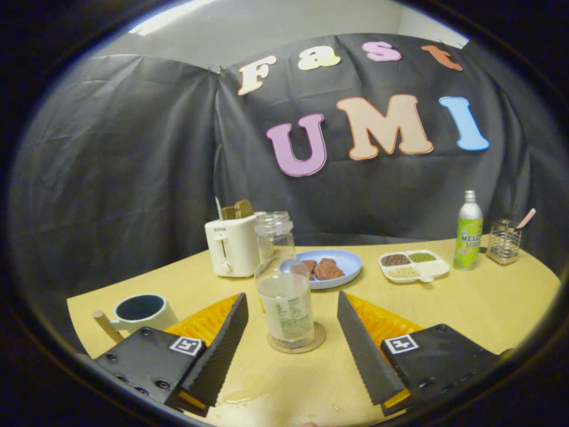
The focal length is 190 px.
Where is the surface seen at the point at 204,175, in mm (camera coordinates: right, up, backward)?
(-457, 251, -1022)

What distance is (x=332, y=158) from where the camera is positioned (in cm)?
78.9

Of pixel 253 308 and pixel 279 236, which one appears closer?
pixel 279 236

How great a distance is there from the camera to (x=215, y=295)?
1.239 feet

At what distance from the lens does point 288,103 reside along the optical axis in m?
0.849

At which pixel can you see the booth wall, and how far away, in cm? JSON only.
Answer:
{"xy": [150, 148], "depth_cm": 75.5}

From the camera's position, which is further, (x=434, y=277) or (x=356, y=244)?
(x=356, y=244)

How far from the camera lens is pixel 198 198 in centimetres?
98.8

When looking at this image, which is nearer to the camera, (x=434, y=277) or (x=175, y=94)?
(x=434, y=277)

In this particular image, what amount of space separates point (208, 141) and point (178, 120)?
10.03 inches

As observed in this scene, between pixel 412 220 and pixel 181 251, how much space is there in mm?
1075

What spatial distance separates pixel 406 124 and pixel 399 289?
0.712 m

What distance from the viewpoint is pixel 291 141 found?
87.6 centimetres

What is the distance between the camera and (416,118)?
564 millimetres

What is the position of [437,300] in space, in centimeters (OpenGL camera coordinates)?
(25.6, -16.7, -21.8)

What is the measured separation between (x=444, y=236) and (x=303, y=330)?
749mm

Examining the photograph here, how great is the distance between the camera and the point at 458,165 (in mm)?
508

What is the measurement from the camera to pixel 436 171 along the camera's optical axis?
56.9 centimetres
